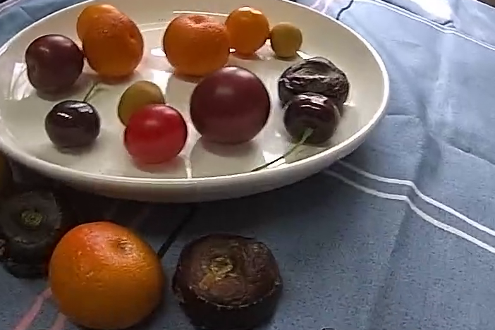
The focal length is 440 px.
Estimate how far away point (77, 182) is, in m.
0.173
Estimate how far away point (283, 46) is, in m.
0.288
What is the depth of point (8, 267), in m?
0.177
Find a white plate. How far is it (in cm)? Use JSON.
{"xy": [10, 111], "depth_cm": 24.2}
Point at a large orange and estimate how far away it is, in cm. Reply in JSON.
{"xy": [104, 273], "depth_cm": 14.9}
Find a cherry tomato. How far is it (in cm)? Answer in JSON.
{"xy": [155, 133], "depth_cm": 20.0}
